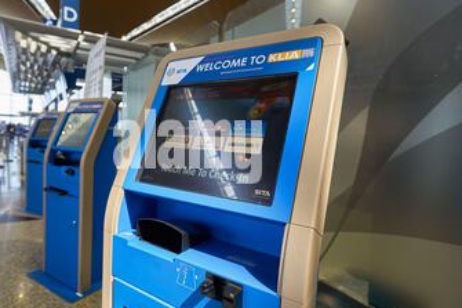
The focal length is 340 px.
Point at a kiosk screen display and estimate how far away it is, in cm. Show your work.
Pixel: (222, 138)
Endpoints: (138, 176), (290, 108)
Apparent size = √((290 − 138)² + (176 − 108)²) = 167 px
True size ≈ 43.1 cm
Distance from the camera = focal length × true size ÷ apparent size = 340 × 43.1 ÷ 167 = 87.7 cm
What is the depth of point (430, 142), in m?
1.315
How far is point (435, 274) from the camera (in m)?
1.310
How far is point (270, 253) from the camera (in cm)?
87.4
